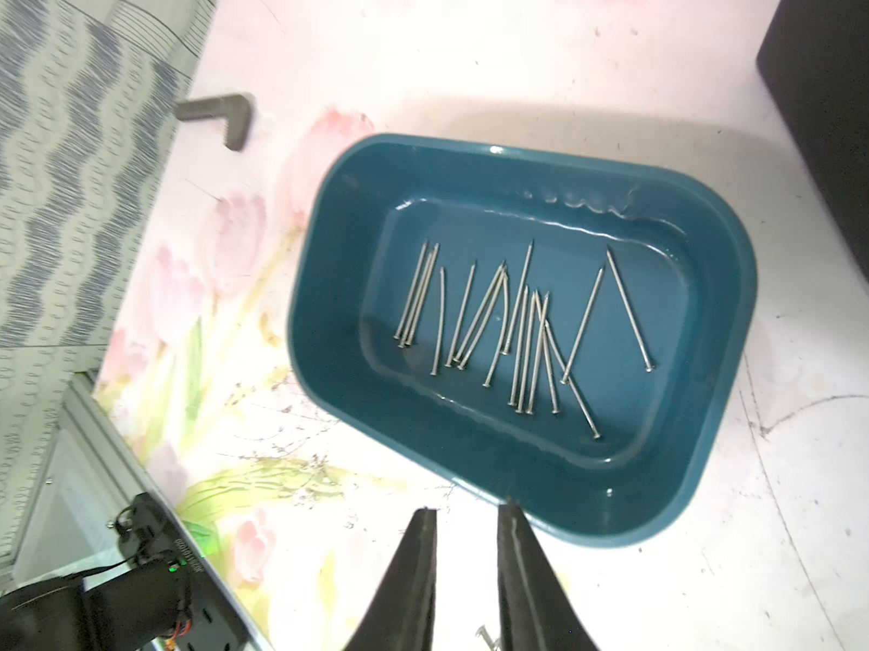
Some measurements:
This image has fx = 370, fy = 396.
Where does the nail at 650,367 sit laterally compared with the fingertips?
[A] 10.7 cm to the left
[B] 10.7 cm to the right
[B]
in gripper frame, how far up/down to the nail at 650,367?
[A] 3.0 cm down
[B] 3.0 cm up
[A]
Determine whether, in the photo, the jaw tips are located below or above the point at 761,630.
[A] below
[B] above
[B]
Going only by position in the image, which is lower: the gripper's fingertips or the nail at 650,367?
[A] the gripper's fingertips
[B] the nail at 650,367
[A]
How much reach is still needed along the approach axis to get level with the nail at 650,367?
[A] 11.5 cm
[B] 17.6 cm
[A]
